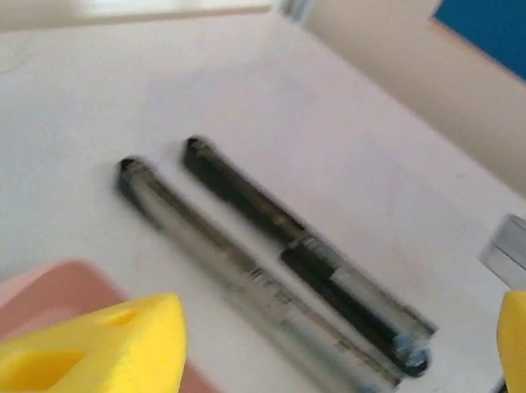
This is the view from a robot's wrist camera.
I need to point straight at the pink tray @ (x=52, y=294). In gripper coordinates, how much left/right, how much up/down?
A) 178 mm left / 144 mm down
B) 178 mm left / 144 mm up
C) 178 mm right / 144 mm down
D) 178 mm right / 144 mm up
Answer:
A
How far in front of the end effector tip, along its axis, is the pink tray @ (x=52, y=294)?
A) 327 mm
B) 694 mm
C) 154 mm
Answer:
C
